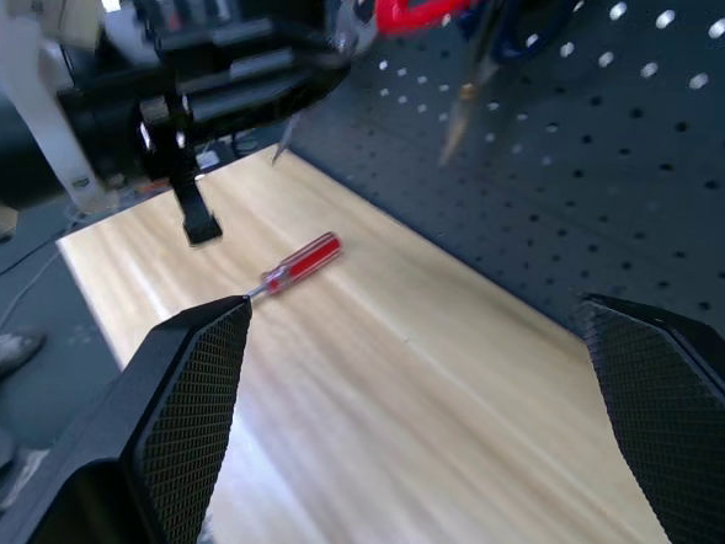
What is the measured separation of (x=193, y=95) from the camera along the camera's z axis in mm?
174

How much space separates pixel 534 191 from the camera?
33.0cm

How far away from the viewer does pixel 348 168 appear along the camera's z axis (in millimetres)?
538

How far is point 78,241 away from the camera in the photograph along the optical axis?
21.01 inches

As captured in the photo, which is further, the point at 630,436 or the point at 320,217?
the point at 320,217

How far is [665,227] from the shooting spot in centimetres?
26.9

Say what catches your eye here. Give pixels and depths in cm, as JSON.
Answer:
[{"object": "slim red-handled screwdriver", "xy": [294, 265], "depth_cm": 44.8}]

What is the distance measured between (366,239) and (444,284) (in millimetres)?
101

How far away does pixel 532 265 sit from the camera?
0.371 metres

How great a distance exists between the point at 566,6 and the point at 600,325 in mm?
204

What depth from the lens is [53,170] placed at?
6.15 inches

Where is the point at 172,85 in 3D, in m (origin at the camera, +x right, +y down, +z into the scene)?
(-0.066, -0.065, 0.167)

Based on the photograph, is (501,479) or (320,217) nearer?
(501,479)

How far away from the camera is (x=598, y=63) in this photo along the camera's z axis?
0.809 ft

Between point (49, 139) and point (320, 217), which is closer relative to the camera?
point (49, 139)

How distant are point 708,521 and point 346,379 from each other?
311 millimetres

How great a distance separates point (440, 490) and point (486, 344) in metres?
0.121

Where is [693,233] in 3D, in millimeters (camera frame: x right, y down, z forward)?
(179, -21, 258)
